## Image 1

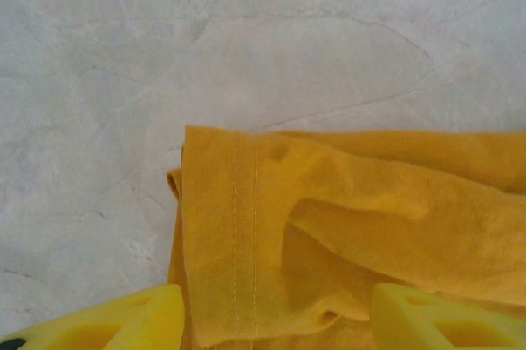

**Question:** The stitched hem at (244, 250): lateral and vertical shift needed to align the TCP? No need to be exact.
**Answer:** To line the gripper up with the stitched hem at (244, 250), it should move 0.01m to the left and 0.00m up.

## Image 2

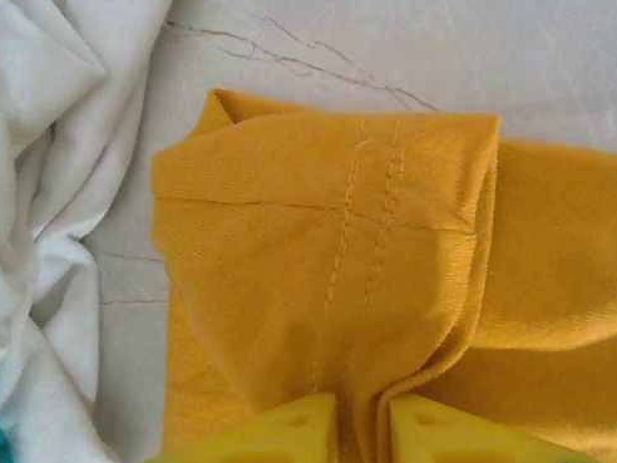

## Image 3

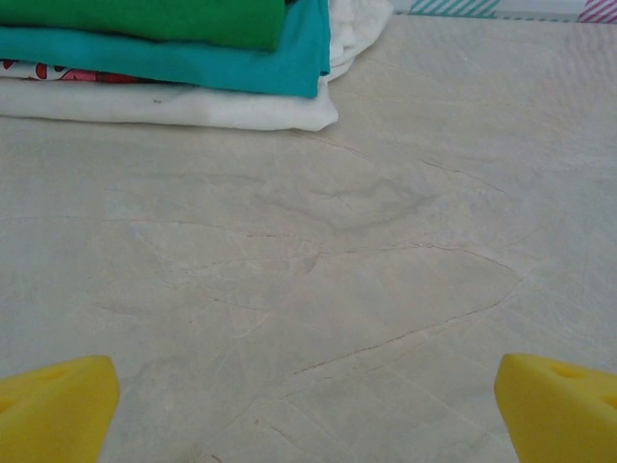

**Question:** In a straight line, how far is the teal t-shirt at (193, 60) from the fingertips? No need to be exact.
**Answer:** The teal t-shirt at (193, 60) is located 0.19m from the end effector's fingertips.

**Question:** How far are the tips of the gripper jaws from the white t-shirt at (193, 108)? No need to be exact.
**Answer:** The straight-line distance between the gripper tips and the white t-shirt at (193, 108) is 0.19m.

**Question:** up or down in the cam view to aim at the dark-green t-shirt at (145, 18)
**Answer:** As shown by the wrist cam, the gripper reaches the dark-green t-shirt at (145, 18) in aim by moving up.

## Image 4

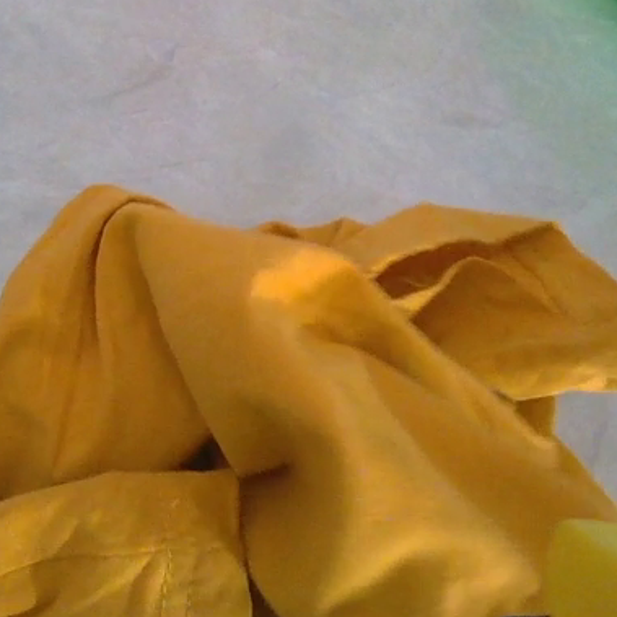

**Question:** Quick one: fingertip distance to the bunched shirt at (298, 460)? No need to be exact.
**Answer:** The bunched shirt at (298, 460) lies roughly 0.09m from the fingertips.

